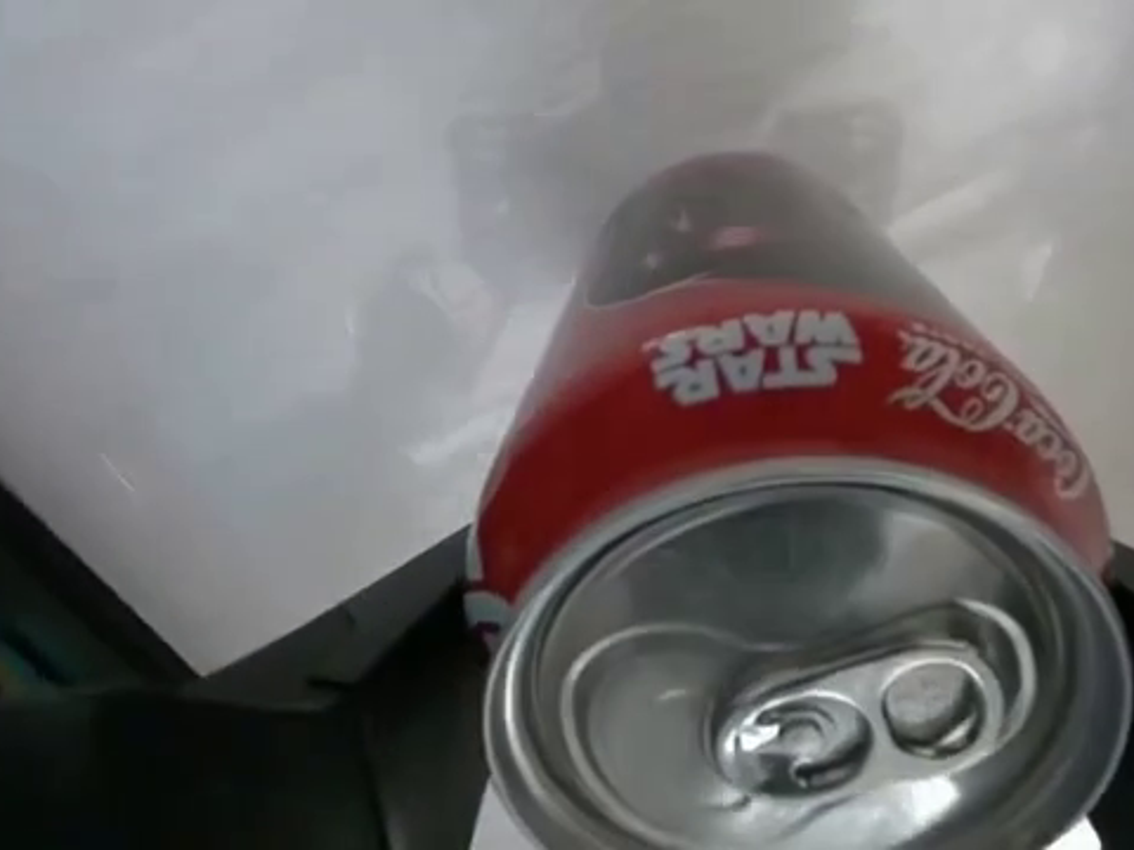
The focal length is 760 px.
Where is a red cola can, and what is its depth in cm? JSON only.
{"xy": [792, 534], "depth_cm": 7.1}
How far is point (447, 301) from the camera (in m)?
0.172
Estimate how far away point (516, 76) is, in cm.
15.4
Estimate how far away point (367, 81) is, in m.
0.152
